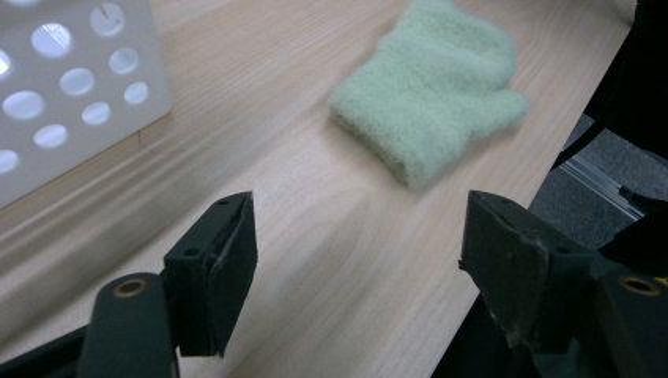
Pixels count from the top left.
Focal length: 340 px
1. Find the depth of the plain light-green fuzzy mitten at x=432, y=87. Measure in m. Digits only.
0.166
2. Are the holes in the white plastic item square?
No, the holes in the white item are round.
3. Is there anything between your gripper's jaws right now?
No, your gripper's jaws are open and not holding anything.
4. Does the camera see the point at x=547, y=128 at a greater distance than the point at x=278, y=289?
Yep.
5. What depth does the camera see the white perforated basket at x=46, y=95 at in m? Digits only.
0.098
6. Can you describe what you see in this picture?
A light-green fuzzy mitten lies on a light wood-grain table near a white panel with round holes, with two dark gripper jaws in the foreground.
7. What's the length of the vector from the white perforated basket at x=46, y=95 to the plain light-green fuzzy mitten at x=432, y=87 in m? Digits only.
0.149
